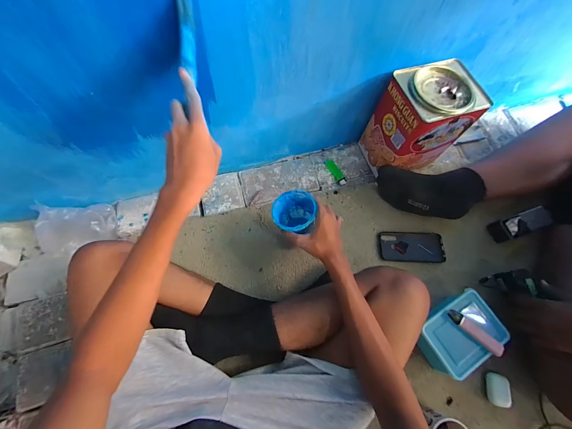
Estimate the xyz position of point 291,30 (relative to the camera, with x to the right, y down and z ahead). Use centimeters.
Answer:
(0.9, -30.3, 42.7)

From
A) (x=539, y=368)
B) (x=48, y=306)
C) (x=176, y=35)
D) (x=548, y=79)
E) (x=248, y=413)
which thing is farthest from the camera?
(x=548, y=79)

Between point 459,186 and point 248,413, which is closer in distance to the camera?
point 248,413

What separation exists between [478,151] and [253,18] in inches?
30.33

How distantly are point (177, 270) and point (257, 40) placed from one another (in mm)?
471

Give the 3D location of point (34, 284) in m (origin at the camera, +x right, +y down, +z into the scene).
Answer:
(-0.635, 0.178, 0.655)

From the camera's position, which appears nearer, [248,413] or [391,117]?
[248,413]

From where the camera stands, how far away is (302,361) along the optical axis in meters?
0.472

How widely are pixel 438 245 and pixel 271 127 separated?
52.5cm

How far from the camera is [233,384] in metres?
0.450

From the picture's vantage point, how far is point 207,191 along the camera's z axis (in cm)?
70.9

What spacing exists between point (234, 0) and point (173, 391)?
611 mm

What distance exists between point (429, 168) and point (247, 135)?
540mm

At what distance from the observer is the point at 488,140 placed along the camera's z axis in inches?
32.91

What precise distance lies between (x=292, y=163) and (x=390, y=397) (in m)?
0.579

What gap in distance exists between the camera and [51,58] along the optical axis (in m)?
0.376

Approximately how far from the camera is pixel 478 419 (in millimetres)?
573

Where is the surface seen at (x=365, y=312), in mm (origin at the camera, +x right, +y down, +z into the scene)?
(138, 169, 448)

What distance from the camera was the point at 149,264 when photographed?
334 millimetres

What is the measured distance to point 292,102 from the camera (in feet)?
1.902

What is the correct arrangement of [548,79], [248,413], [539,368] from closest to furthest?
[248,413] < [539,368] < [548,79]

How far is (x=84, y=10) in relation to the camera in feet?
1.095

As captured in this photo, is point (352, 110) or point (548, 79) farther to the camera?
point (548, 79)
